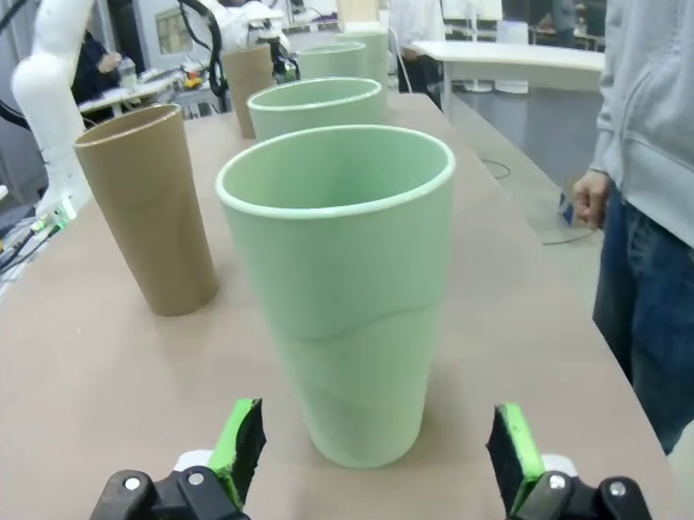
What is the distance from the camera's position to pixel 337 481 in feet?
0.689

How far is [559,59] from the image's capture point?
5.053ft

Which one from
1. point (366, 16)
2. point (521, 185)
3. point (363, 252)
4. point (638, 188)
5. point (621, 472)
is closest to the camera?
point (363, 252)

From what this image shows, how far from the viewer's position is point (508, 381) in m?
0.254

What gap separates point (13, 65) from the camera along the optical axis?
9.223ft

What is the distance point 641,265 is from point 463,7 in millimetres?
5060

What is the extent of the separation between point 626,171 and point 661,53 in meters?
0.152

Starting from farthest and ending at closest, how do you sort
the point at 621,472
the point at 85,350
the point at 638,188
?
the point at 638,188 → the point at 85,350 → the point at 621,472

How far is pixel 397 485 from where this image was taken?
0.669 feet

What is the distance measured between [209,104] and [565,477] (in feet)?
7.823

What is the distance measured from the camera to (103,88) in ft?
8.062

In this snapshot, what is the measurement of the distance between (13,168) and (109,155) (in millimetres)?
4175

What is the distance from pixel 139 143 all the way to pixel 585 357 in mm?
334

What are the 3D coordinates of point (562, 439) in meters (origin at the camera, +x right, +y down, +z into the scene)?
(0.125, 0.102, 0.212)

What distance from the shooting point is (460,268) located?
0.362 m

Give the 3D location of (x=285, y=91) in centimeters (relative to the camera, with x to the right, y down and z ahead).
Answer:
(-4.5, -12.3, 29.7)

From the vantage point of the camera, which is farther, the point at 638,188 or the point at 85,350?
the point at 638,188

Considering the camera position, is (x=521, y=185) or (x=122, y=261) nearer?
(x=122, y=261)

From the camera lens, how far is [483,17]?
4.434 metres

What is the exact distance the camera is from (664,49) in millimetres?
327

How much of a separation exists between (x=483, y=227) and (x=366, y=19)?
2090 mm

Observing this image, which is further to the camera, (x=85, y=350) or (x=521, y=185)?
(x=521, y=185)

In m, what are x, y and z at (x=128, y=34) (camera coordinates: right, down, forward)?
(-3.134, -3.291, 5.068)
